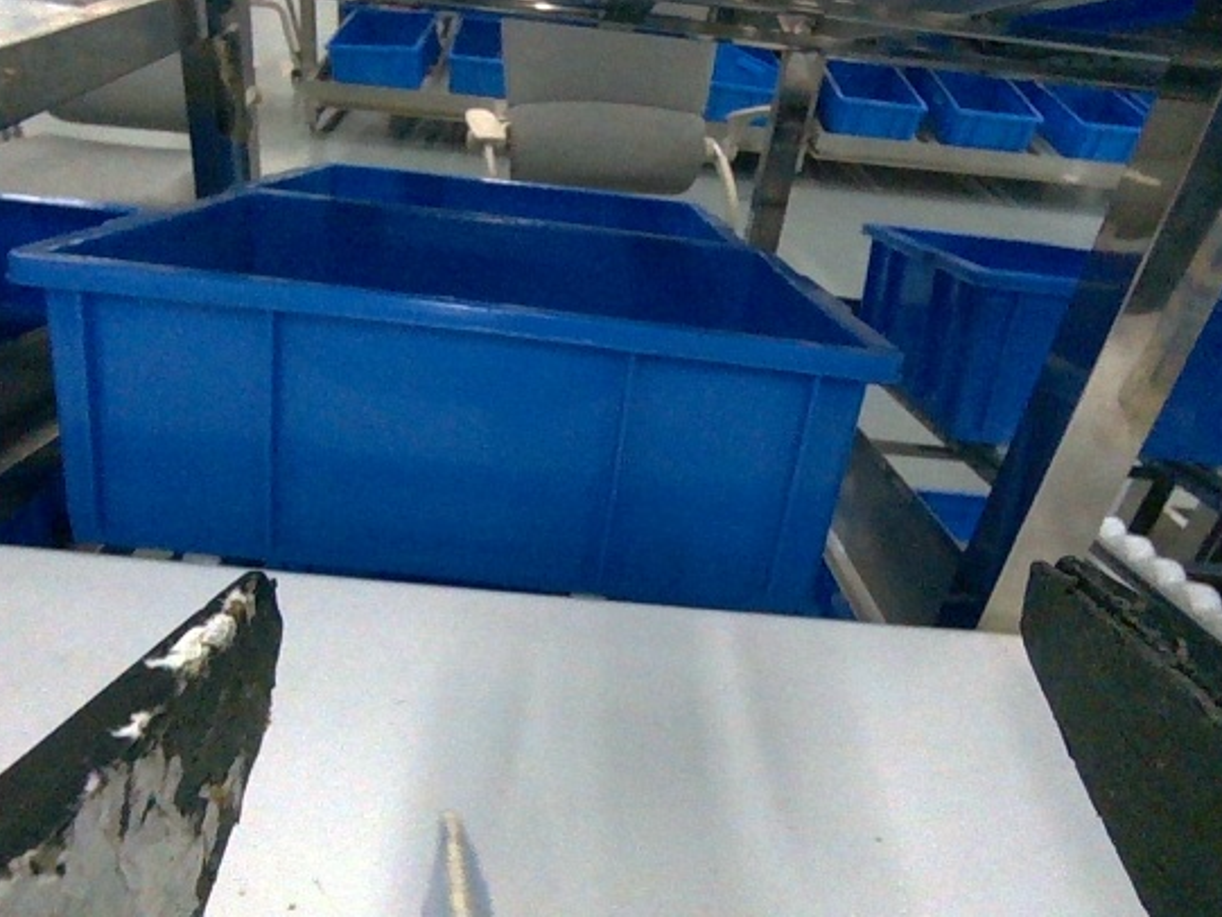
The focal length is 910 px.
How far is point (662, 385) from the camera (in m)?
0.479
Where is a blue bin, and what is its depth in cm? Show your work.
Position in the image: (504, 403)
Edges: (56, 354), (850, 442)
Span in pixels = √((850 − 56)² + (442 − 354)²) = 799 px
Actual span ≈ 42.4 cm
Distance = focal length × actual span / span in pixels = 910 × 42.4 / 799 = 48.3 cm
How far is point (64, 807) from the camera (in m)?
0.066
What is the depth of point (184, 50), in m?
1.001
